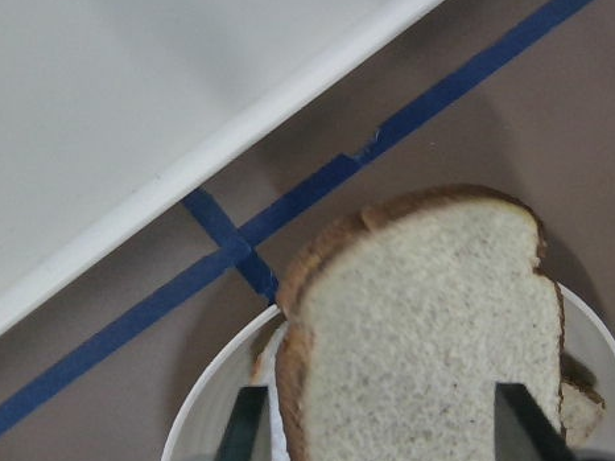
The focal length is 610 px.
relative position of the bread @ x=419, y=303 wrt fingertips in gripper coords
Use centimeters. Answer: Right: 1.5 cm, up: 1.9 cm, forward: 4.4 cm.
